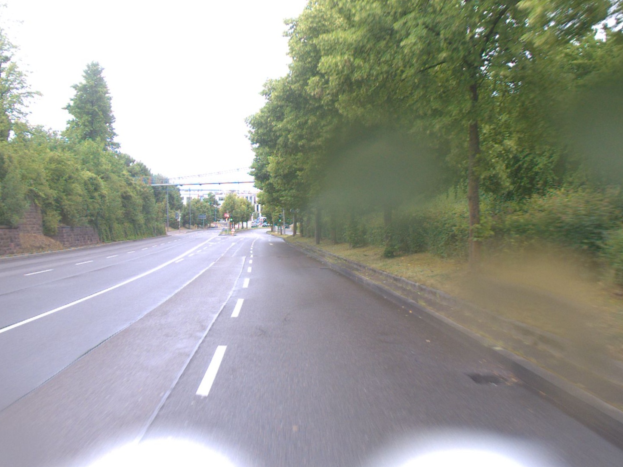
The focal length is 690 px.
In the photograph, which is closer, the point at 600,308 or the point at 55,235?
the point at 600,308

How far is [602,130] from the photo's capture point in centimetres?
1585

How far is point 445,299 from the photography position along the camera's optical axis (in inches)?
501

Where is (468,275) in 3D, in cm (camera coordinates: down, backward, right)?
(82, -1433, 322)

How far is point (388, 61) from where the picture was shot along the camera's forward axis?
1317cm

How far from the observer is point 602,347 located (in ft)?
22.7

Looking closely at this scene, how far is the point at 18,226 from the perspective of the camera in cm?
3184

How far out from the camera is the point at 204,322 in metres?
11.3

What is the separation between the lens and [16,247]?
1244 inches

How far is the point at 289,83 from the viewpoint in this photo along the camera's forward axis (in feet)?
74.0

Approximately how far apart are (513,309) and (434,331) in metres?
1.25

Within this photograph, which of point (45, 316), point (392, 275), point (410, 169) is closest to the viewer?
point (45, 316)

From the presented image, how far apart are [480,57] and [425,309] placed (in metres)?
4.75

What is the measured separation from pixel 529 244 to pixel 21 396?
10036 mm

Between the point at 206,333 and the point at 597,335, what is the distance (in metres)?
5.41

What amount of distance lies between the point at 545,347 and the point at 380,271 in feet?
38.8

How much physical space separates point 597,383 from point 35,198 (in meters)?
37.0

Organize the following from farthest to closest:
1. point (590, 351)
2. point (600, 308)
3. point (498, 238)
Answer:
point (498, 238) → point (600, 308) → point (590, 351)

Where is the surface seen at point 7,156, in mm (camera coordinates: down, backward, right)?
(-3345, -31442, -13845)

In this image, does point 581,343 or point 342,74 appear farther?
point 342,74

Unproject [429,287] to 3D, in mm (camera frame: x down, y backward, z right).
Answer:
(1030, -14002, 2365)

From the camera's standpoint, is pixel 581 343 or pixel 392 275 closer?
pixel 581 343

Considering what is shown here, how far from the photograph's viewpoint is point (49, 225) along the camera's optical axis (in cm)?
3948
